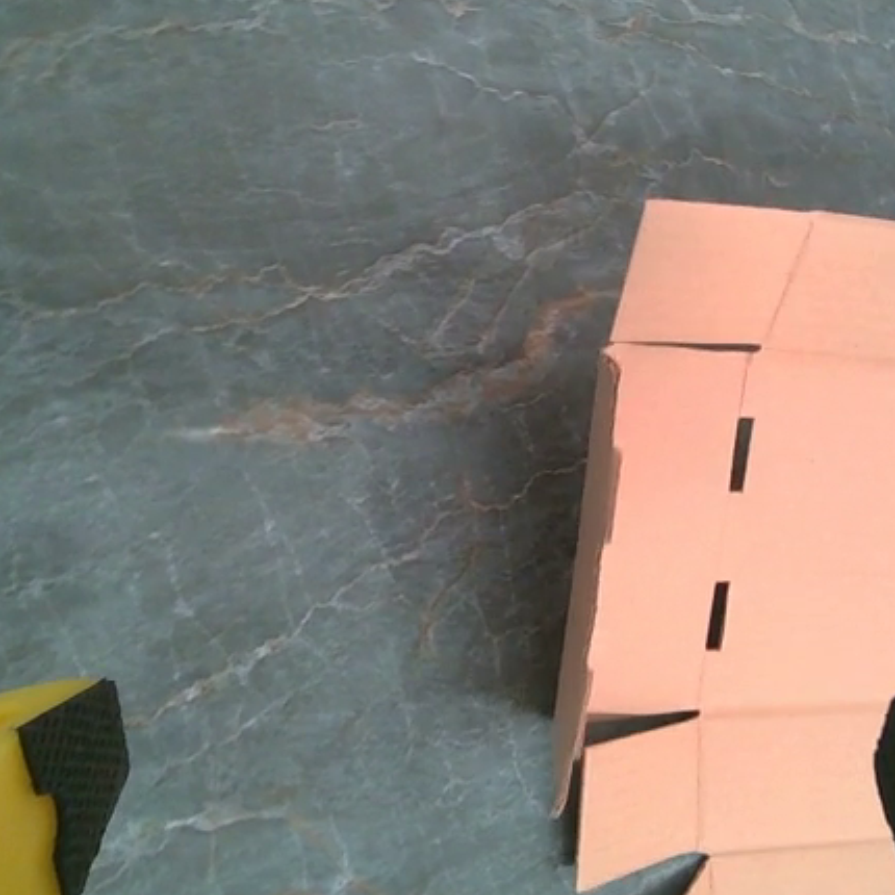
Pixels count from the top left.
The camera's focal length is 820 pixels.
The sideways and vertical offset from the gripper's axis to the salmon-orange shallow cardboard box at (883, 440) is 105 mm to the right and 33 mm down.
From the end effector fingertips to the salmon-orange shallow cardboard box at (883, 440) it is 173 mm.
